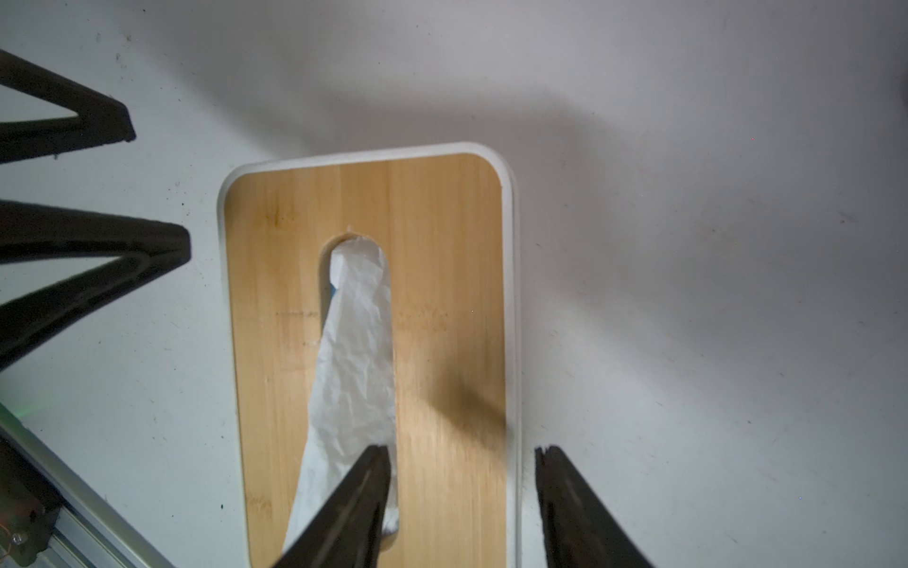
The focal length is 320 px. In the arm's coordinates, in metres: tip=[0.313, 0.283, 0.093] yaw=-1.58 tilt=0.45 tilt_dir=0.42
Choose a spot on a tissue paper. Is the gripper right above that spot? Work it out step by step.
Tissue paper: pixel (351, 401)
Spot straight below the gripper: (470, 428)
Offset right in the image ≈ -0.042 m
Offset up in the image ≈ 0.009 m
Image right, in the arm's axes = (cos(yaw), sin(yaw)) = (cos(-1.58), sin(-1.58)) = (-0.009, -1.000)
Image up, in the arm's axes = (-sin(yaw), cos(yaw)) = (1.000, -0.009)
Move = offset right * image right + offset up * image up = -0.042 * (-0.009, -1.000) + 0.009 * (1.000, -0.009) = (0.009, 0.042) m
New position = tip + move = (0.313, 0.283) + (0.009, 0.042) = (0.322, 0.325) m
Length of the move = sqrt(0.009^2 + 0.042^2) = 0.043 m
Lined up (within 0.02 m)? 0.043 >= 0.02, so no
